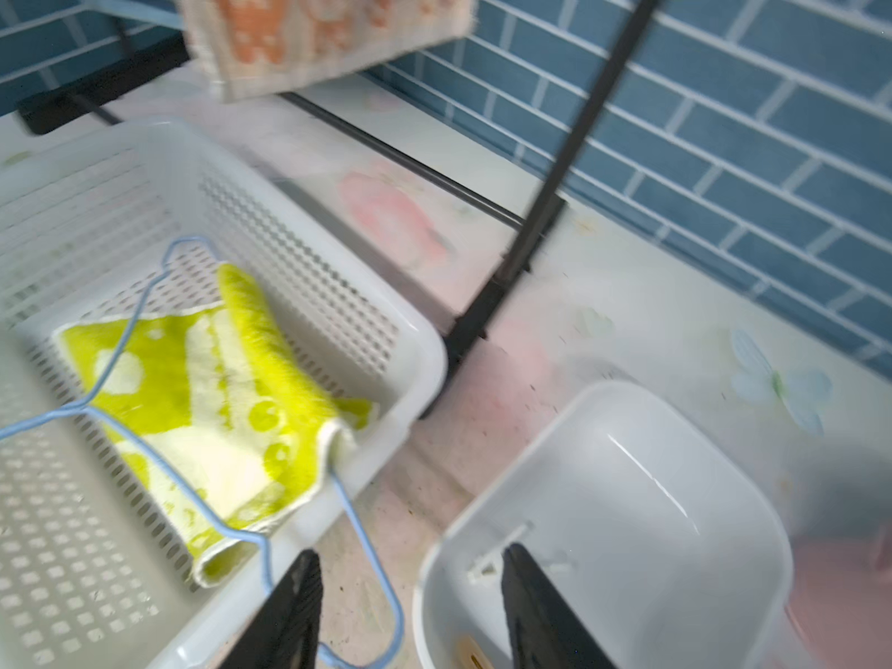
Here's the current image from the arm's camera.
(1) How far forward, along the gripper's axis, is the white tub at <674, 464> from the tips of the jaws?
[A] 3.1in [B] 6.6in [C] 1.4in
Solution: B
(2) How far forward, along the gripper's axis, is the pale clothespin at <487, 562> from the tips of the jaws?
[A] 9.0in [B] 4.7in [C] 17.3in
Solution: B
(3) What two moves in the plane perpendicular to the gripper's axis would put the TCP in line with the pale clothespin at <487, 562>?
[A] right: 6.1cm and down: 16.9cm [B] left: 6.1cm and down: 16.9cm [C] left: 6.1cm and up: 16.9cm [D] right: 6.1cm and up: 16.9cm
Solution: A
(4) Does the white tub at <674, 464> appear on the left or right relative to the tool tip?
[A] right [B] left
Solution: A
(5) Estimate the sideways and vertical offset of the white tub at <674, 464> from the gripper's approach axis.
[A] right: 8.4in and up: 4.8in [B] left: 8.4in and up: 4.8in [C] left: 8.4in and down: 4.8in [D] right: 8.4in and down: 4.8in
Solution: D
